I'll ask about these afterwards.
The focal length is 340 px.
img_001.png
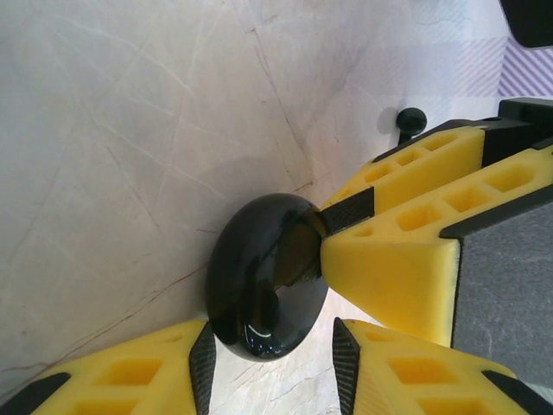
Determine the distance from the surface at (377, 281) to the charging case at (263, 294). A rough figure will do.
3 cm.
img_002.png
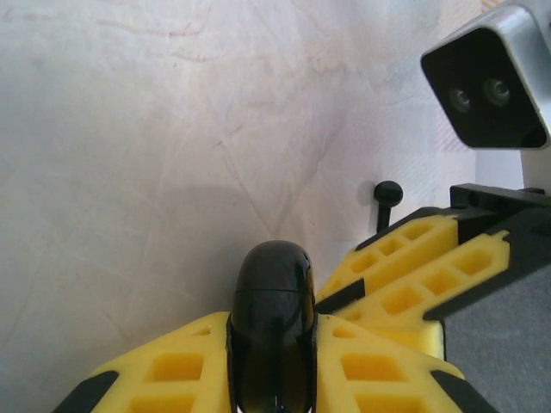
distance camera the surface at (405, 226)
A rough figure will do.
13 cm.
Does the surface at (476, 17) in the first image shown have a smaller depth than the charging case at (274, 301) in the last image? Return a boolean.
False
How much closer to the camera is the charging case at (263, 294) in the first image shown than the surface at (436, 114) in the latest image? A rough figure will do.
22 cm.
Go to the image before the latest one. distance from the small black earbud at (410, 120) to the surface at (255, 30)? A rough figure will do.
12 cm.
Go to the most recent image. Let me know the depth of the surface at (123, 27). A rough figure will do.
8 cm.
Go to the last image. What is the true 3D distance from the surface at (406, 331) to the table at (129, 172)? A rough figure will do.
8 cm.
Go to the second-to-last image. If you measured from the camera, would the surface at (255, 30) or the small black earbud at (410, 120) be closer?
The surface at (255, 30).
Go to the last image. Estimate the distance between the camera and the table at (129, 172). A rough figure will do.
8 cm.
